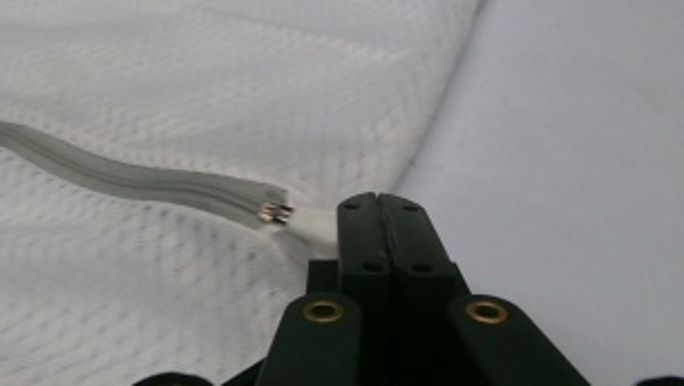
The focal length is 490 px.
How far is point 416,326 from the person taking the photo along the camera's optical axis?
7.8cm

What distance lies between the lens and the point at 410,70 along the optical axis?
0.22 m

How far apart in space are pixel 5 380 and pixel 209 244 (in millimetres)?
70

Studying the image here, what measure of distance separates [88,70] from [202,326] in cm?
15.7

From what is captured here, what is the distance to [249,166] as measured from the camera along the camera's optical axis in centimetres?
17.5

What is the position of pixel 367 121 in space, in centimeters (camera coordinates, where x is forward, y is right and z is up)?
(19.2, 1.0, 2.8)

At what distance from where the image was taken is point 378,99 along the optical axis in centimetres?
20.2

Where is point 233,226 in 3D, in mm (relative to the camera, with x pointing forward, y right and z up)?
(152, -34, -11)

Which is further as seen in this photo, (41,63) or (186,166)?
(41,63)

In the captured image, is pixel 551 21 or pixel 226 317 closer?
pixel 226 317

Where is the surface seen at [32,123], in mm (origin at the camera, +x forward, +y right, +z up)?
(197, -126, 28)

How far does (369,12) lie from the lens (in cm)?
24.8

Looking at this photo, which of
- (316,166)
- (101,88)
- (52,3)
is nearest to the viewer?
(316,166)

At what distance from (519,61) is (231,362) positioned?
176 millimetres

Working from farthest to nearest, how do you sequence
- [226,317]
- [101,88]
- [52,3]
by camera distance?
[52,3] > [101,88] > [226,317]

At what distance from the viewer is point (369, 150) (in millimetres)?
180

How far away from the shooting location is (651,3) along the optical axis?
9.58 inches

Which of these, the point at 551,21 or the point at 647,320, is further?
the point at 551,21

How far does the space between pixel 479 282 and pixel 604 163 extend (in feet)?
0.23

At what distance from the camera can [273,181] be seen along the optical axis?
167 mm

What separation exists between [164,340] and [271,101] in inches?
4.39

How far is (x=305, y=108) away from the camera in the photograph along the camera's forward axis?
0.657 feet
